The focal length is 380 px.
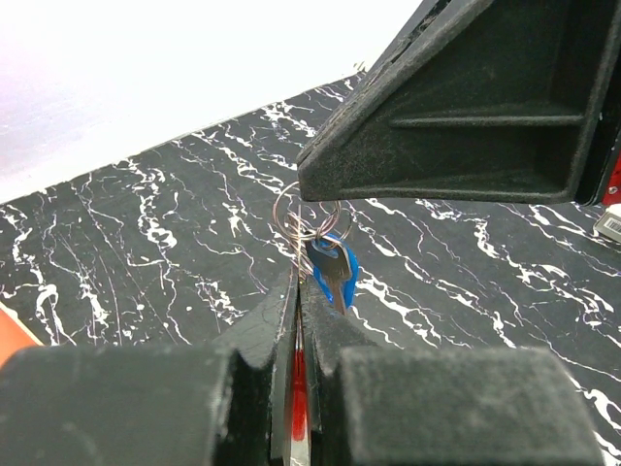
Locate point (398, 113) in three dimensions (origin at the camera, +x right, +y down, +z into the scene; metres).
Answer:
(0.027, -0.035, 0.109)

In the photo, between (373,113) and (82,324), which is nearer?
(373,113)

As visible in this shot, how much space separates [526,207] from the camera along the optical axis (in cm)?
51.0

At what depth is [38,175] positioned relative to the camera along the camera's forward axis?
0.51m

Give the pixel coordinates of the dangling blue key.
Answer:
(335, 271)

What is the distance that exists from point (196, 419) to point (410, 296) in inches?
15.50

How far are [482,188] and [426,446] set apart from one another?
0.335 ft

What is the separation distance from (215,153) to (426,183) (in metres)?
0.49

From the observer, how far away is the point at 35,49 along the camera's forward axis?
0.44 meters

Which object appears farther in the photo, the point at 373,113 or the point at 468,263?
the point at 468,263

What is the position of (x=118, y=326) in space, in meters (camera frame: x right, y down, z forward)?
(-0.178, 0.088, 0.364)

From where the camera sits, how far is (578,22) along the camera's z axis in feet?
0.31

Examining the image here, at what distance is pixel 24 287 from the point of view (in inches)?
15.41

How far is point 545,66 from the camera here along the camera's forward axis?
0.334ft

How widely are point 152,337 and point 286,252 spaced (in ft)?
0.54

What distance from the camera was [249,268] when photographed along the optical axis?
0.42 m

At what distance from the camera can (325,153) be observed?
0.383 feet

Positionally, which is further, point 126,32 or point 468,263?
point 126,32
